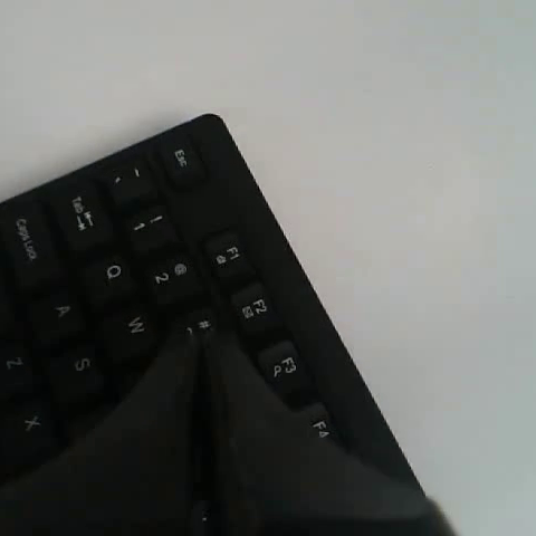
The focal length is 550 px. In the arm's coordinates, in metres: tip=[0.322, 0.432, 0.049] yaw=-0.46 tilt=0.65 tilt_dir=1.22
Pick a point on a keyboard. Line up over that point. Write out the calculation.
Keyboard: at (12, 323)
Where the gripper would land: (208, 403)
Gap right in the picture ≈ -0.061 m
Gap up in the picture ≈ 0.023 m
Picture right, in the arm's axes = (cos(yaw), sin(yaw)) = (cos(-0.46), sin(-0.46)) = (0.896, -0.444)
Picture up, in the arm's axes = (-sin(yaw), cos(yaw)) = (0.444, 0.896)
Move = gap right × picture right + gap up × picture up = -0.061 × (0.896, -0.444) + 0.023 × (0.444, 0.896) = (-0.044, 0.048) m
New position = tip + move = (0.322, 0.432) + (-0.044, 0.048) = (0.278, 0.480) m
Distance to move = √((-0.044)² + 0.048²) = 0.065 m
Already lined up (within 0.02 m)? 0.065 ≥ 0.02, so no
